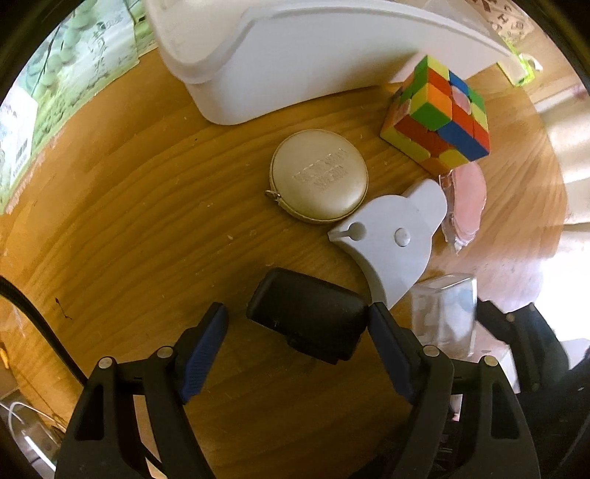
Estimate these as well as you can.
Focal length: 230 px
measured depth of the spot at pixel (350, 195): 11.2 cm
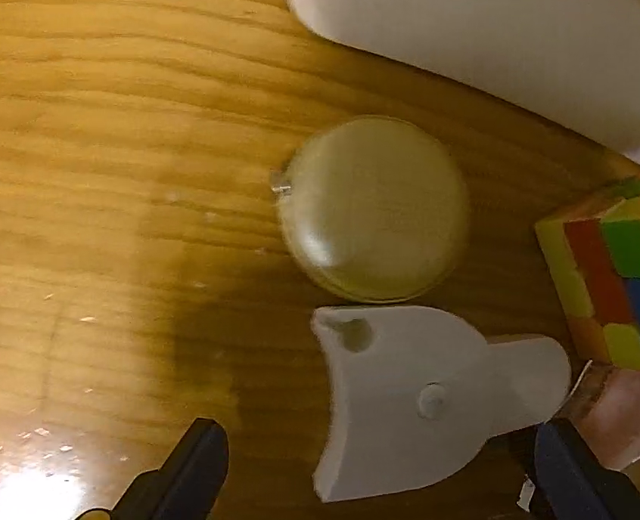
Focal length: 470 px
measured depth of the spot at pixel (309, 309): 12.9 cm
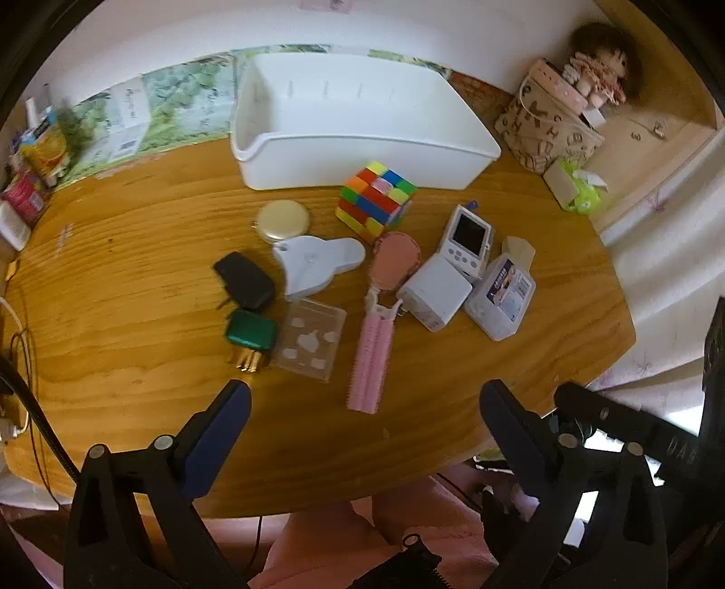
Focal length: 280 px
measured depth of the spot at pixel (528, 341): 30.1 cm
